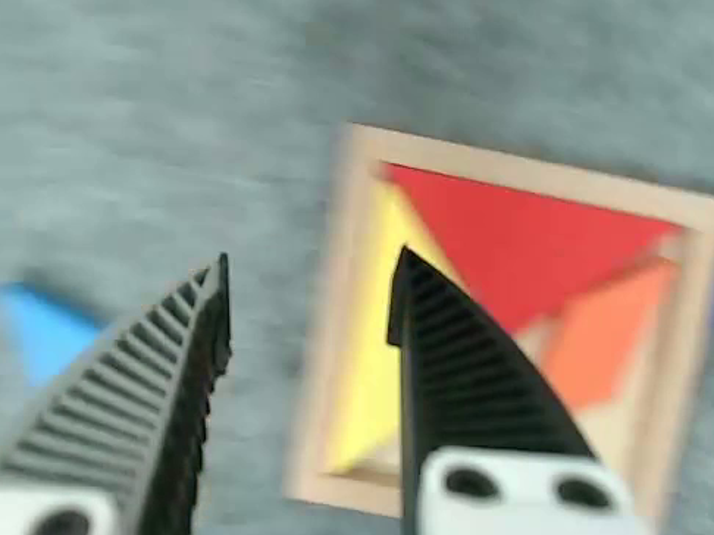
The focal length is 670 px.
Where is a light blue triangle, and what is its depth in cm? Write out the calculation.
Location: (52, 334)
Edge pixels: (15, 338), (78, 314)
Size in pixels = sqrt((78 - 15)^2 + (338 - 314)^2) = 67 px
True size: about 1.9 cm
Distance from the camera = focal length * true size / size in pixels = 670 * 1.9 / 67 = 19.0 cm
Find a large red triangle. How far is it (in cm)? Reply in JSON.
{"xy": [526, 252], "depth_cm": 18.3}
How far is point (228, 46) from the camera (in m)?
0.188
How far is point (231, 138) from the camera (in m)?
0.192
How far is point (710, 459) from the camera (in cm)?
20.7
